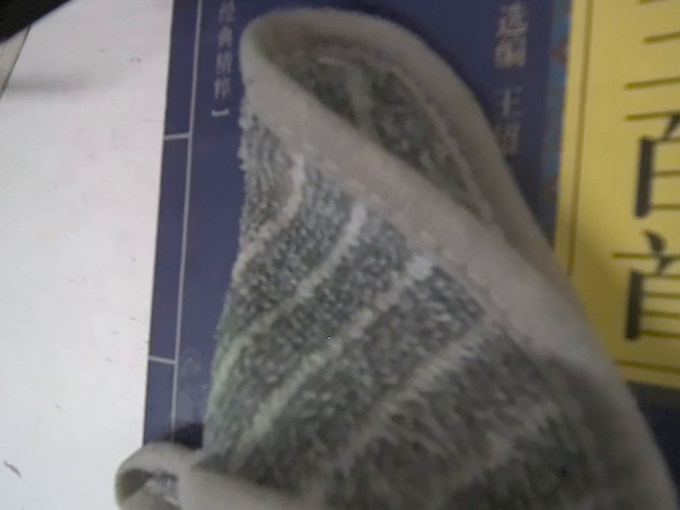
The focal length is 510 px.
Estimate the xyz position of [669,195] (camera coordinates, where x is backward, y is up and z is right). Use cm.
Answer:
(-7.7, 0.8, 4.6)

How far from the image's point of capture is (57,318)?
143 millimetres

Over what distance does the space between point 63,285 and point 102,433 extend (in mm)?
42

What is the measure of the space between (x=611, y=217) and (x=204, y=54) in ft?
0.302

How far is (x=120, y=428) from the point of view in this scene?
0.130 meters

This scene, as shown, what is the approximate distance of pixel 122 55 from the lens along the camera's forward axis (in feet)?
0.439

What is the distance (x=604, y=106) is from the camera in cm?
8.1

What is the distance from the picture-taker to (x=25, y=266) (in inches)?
5.95

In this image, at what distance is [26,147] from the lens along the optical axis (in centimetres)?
15.2

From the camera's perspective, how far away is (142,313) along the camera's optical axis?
0.127m

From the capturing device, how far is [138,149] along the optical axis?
0.130m

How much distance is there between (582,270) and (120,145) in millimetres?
113

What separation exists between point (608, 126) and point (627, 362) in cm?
3.3

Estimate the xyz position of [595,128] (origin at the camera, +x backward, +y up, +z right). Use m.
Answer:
(-0.082, 0.017, 0.038)

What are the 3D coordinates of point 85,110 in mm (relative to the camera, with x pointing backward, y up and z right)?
(-140, 37, -72)

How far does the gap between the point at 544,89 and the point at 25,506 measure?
0.175m

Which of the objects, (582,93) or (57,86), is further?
(57,86)

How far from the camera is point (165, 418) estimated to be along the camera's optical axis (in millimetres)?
122

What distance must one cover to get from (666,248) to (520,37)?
0.038 meters

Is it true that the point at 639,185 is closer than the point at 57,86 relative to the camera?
Yes
